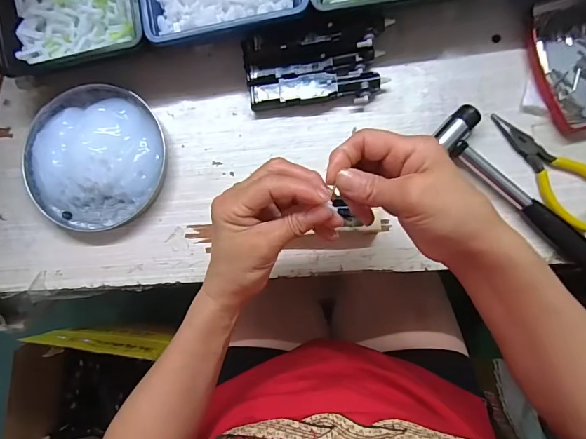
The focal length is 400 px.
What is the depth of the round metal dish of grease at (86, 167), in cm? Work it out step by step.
Edge pixels: (94, 84), (94, 232)
True size: about 14.7 cm
Size in pixels = 232 - 84 = 148 px
Depth = focal length * true size / size in pixels = 400 * 14.7 / 148 = 39.7 cm
